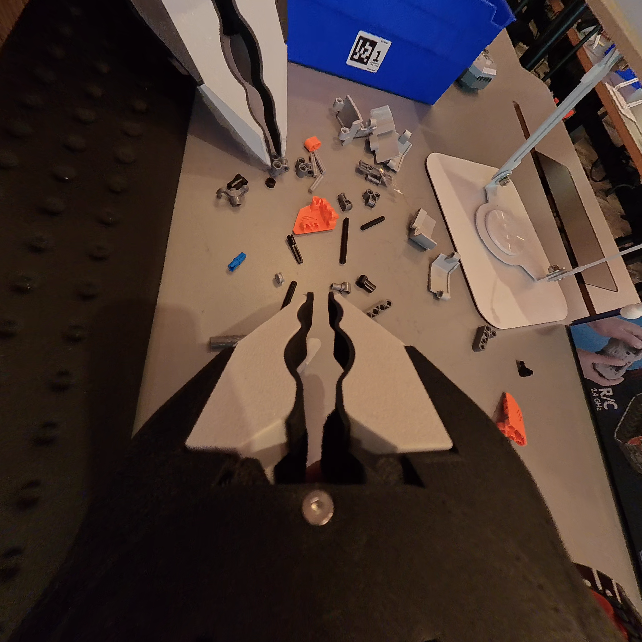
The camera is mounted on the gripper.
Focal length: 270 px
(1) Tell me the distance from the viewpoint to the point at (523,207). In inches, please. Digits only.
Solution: 14.7
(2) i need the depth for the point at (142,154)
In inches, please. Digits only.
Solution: 6.6
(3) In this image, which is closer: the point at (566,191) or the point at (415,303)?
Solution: point at (415,303)
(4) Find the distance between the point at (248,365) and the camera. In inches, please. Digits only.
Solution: 3.4
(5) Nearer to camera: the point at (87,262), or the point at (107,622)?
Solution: point at (107,622)
